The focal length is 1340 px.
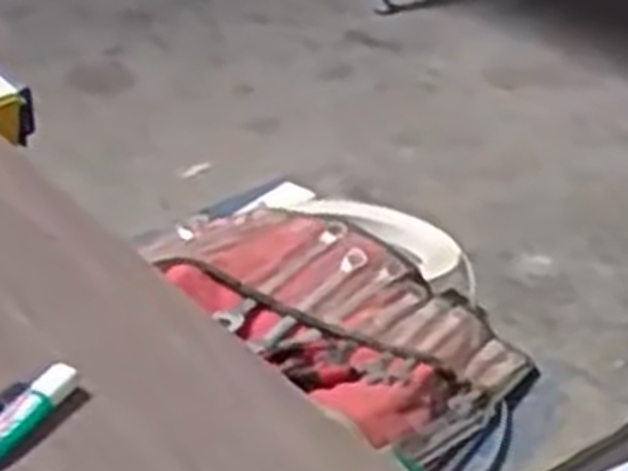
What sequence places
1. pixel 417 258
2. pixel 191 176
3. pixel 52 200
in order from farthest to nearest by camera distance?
pixel 191 176, pixel 417 258, pixel 52 200

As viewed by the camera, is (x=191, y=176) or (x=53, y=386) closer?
(x=53, y=386)

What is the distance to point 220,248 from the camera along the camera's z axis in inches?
56.48

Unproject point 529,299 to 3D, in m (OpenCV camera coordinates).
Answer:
(0.435, 0.130, 2.759)

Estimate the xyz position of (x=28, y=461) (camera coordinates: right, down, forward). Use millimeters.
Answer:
(-185, 147, 855)

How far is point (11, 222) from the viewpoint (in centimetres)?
111.0

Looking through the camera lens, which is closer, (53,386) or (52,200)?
(53,386)

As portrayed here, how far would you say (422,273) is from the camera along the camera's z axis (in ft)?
4.684

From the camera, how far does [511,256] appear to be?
2.847 m

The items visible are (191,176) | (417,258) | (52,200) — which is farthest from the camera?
(191,176)

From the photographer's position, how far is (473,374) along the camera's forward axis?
1.354m

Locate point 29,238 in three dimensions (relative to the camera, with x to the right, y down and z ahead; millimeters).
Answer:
(-236, 2, 1096)

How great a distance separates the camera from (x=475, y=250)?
2.881 meters

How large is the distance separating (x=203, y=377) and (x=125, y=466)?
0.351ft

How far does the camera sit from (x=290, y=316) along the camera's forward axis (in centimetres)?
137.0

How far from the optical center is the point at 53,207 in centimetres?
114.9

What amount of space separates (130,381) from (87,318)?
9.6cm

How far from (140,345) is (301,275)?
1.445ft

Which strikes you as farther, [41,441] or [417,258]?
[417,258]

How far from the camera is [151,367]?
0.959 m

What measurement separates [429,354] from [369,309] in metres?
0.085

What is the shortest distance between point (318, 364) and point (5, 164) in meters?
0.367

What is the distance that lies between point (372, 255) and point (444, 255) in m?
0.079
